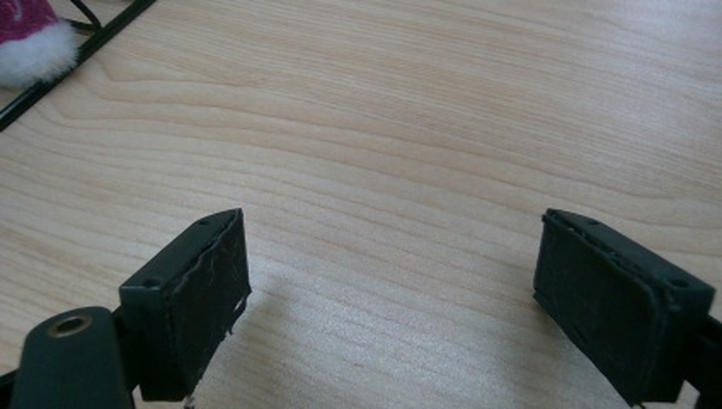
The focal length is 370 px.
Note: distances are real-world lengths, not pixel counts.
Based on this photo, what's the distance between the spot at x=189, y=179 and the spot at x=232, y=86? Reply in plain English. It comes to 4.9 centimetres.
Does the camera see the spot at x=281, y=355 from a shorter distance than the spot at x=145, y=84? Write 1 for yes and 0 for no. 1
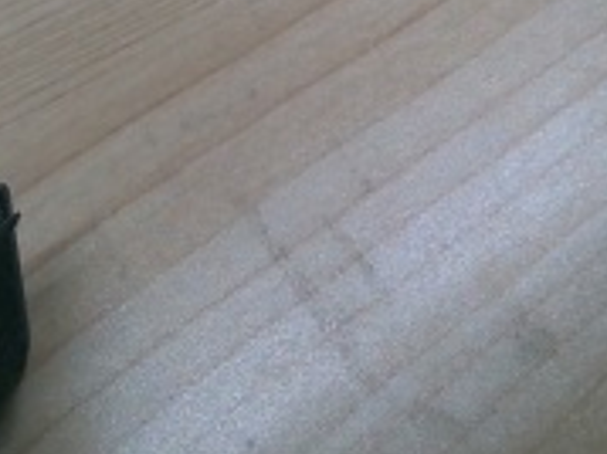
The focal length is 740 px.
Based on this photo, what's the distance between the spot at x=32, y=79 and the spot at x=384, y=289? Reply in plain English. It comes to 6.4 centimetres.
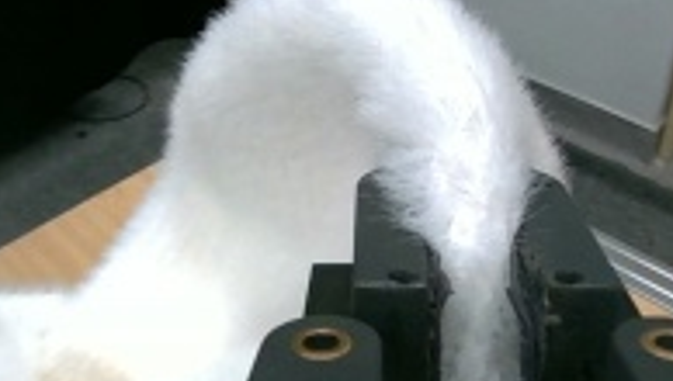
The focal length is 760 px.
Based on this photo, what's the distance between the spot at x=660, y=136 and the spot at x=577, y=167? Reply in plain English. It comes to 17.3 centimetres.
